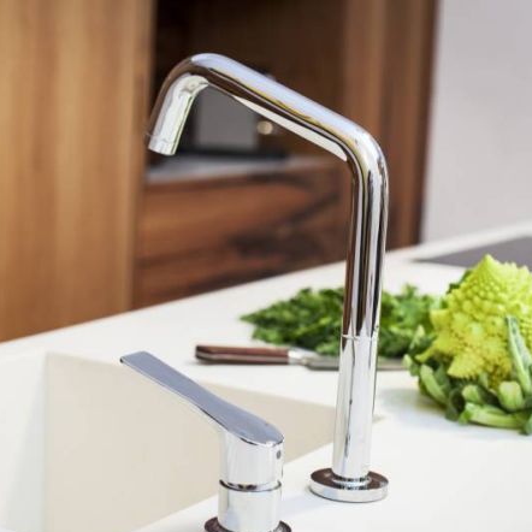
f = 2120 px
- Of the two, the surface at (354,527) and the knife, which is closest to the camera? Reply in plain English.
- Of the knife and the surface at (354,527), the one nearer the lens is the surface at (354,527).
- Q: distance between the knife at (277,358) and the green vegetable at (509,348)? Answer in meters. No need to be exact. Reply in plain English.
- The straight-line distance between the knife at (277,358) and the green vegetable at (509,348) is 0.3 m.
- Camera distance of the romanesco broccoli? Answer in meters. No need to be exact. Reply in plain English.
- The romanesco broccoli lies at roughly 1.7 m from the camera.
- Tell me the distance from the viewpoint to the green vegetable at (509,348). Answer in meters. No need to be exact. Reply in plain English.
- Relative to the camera, the green vegetable at (509,348) sits at a depth of 1.7 m.
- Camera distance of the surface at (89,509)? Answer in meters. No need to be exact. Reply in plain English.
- Looking through the camera, the surface at (89,509) is about 1.9 m away.
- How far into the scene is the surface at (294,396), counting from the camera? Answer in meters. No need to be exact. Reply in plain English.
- From the viewpoint of this photo, the surface at (294,396) is 1.8 m away.
